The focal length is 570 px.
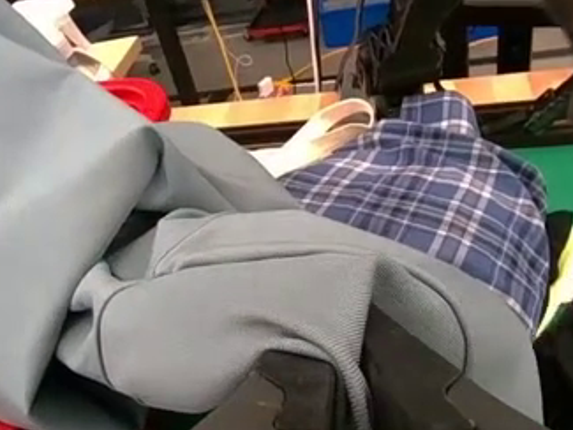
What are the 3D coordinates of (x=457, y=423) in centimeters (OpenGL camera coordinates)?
(1.9, -2.3, -6.2)

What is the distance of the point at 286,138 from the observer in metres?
0.752

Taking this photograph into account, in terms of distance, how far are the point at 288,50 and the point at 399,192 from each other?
2522mm

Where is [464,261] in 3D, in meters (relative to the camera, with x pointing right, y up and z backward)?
(0.116, -0.031, -0.372)

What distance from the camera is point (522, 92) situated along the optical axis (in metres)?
0.731

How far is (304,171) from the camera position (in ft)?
1.610

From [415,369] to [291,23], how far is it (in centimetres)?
300.0

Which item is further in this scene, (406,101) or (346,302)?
(406,101)

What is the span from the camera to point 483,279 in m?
0.367

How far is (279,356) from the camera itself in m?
0.081

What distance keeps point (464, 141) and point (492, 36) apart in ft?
1.767

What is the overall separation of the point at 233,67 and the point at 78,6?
1.015 metres

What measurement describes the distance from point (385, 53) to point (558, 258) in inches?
9.29

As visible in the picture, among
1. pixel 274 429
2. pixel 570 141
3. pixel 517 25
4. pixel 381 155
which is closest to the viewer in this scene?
pixel 274 429

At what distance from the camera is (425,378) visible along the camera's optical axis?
7.4 centimetres

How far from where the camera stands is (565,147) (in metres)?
0.631

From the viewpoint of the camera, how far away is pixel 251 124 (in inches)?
31.05

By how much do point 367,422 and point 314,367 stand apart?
0.012m

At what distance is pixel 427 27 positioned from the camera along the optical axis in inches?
18.90

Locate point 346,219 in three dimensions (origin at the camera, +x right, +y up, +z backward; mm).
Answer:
(44, -4, -420)

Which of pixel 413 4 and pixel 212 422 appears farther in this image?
pixel 413 4

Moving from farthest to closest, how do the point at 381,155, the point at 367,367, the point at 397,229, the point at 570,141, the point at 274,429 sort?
the point at 570,141 > the point at 381,155 > the point at 397,229 > the point at 367,367 > the point at 274,429

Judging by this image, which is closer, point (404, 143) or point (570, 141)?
point (404, 143)
